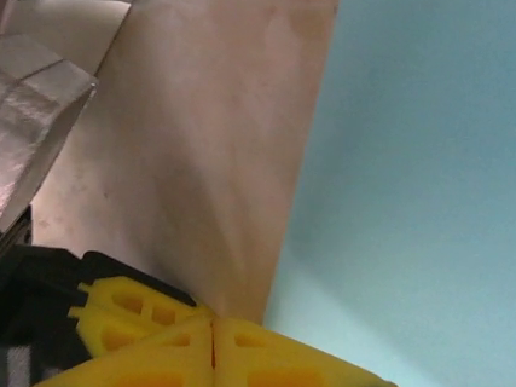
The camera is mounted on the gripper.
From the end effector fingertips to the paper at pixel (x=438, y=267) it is 48 mm.
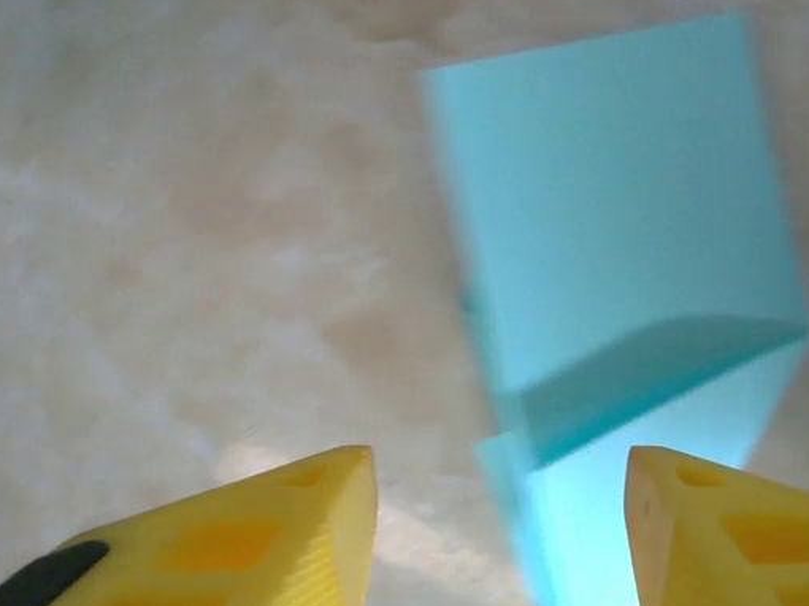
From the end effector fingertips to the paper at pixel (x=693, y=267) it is 109 mm.
